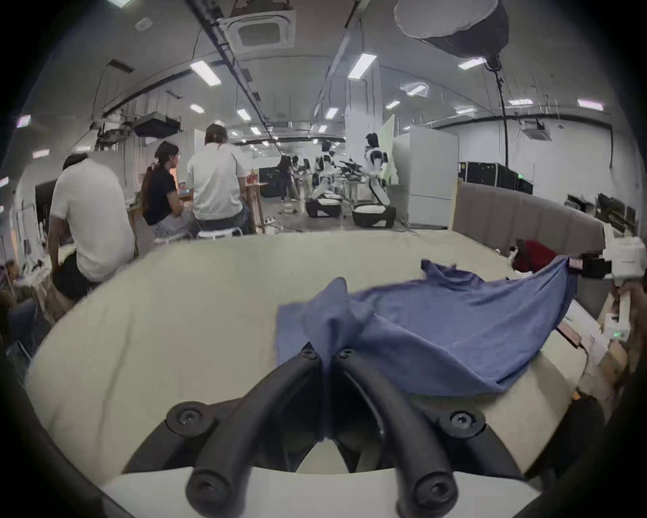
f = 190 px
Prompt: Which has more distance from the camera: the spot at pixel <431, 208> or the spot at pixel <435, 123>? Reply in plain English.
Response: Looks like the spot at pixel <435, 123>.

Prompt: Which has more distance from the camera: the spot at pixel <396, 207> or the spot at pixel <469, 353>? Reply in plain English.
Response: Looks like the spot at pixel <396, 207>.

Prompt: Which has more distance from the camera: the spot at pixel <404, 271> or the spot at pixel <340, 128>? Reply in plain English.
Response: Looks like the spot at pixel <340, 128>.

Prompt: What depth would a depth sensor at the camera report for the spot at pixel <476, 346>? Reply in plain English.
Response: Estimated at 0.28 m.

